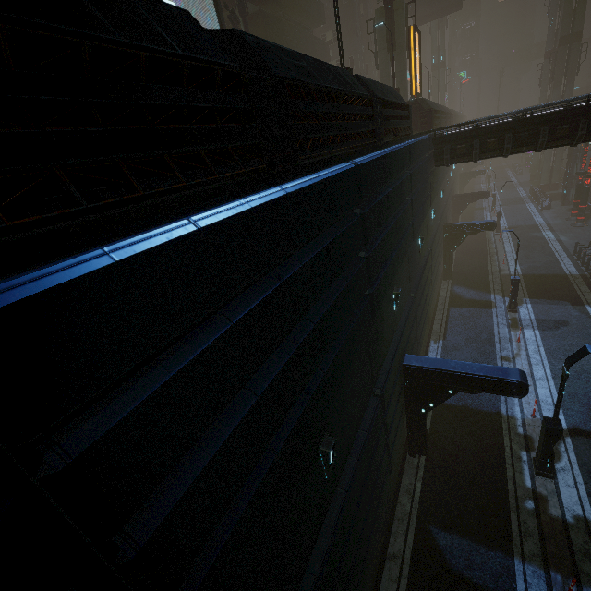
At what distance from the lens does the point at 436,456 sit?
1230cm

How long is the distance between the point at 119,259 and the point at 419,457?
46.4ft

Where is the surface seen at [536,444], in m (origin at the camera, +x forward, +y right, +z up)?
(11.89, 9.72, -6.00)

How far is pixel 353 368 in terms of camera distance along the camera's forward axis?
21.7 ft

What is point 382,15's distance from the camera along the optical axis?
22.7 m

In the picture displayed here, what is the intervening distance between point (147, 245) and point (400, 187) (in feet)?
29.1

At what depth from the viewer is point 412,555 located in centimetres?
959

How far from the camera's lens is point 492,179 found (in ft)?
204

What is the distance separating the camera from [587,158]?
4003cm

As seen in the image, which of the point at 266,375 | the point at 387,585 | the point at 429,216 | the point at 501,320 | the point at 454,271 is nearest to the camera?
the point at 266,375

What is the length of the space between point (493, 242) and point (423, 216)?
2349 cm

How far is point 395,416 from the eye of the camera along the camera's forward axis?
9922 mm

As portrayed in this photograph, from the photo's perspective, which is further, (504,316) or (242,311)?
(504,316)

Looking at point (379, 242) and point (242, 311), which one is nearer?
point (242, 311)

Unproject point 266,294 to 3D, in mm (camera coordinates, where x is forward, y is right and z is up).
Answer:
(3326, -327, 16)

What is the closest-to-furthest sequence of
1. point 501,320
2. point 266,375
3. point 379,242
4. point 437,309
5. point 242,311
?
point 242,311, point 266,375, point 379,242, point 501,320, point 437,309

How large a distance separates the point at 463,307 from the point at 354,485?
1933cm

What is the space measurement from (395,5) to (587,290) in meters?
25.0

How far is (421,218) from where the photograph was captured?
13.4 metres

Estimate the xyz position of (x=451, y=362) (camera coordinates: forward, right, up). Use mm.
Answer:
(10086, 5311, -2285)

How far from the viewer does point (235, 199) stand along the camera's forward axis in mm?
3289

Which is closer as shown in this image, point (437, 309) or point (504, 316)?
point (504, 316)

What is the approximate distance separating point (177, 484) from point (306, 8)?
3429cm
